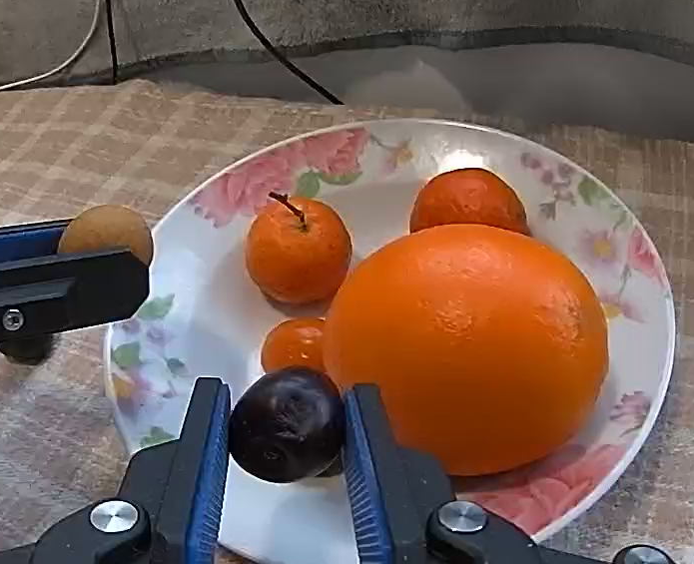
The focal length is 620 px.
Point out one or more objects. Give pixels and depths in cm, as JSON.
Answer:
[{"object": "white floral plate", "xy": [655, 313], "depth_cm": 16.7}, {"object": "dark plum", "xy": [286, 425], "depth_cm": 11.4}, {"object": "smaller orange fruit", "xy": [293, 345], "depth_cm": 18.7}]

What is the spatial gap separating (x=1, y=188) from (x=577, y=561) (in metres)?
0.345

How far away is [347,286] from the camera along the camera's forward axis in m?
0.166

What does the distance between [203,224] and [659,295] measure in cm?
16.1

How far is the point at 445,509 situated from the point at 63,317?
9.4 cm

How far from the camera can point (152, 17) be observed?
1.146 ft

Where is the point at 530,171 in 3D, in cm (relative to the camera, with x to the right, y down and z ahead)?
(7.0, -4.1, 22.3)

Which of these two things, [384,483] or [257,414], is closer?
[384,483]

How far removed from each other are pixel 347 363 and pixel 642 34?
21.9 centimetres

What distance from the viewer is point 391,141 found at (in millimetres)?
244

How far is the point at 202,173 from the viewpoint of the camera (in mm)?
298

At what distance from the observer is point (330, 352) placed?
165 millimetres

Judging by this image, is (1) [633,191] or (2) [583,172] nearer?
(2) [583,172]

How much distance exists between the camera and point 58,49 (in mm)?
401

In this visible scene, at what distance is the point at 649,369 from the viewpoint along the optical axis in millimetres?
156

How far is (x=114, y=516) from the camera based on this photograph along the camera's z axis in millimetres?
76

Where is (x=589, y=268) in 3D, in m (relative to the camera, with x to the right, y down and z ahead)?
(0.082, -0.004, 0.196)
